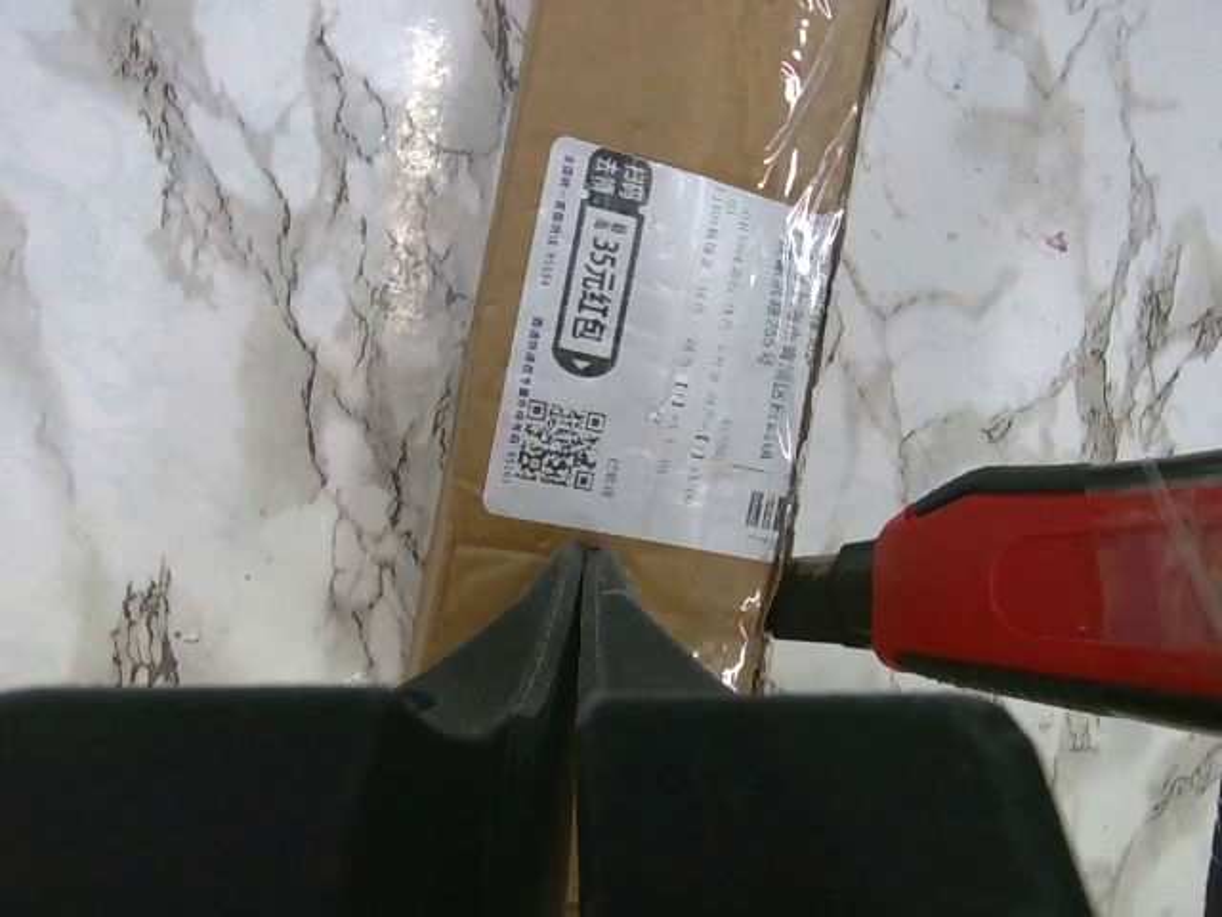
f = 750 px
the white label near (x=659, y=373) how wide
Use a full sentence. The true width of the white label near (x=659, y=373) is 2.4 inches.
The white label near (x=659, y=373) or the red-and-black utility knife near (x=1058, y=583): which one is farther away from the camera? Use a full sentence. Out of the white label near (x=659, y=373) and the red-and-black utility knife near (x=1058, y=583), the one further from the camera is the white label.
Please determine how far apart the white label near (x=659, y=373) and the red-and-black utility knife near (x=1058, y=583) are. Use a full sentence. The straight-line distance between the white label near (x=659, y=373) and the red-and-black utility knife near (x=1058, y=583) is 3.2 inches.
